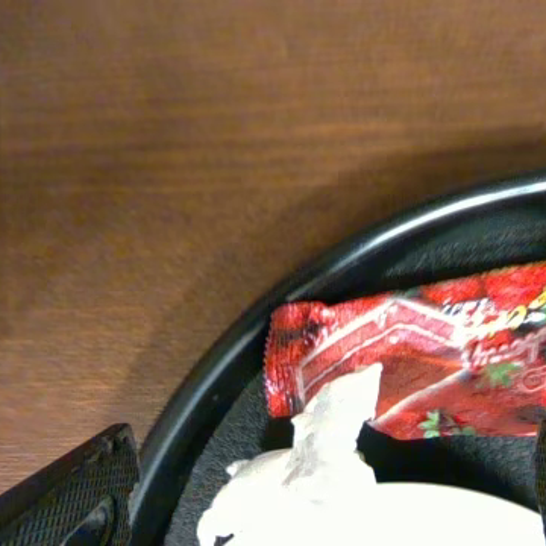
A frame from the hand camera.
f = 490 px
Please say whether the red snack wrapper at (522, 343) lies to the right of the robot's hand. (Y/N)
Y

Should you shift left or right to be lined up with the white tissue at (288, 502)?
My answer: left.

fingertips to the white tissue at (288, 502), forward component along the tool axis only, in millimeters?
About 35 mm along the axis.

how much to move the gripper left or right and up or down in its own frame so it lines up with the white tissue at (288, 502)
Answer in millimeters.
Move 15 mm to the left and 58 mm down.

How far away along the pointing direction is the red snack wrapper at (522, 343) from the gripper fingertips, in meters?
That'd be 0.07 m.

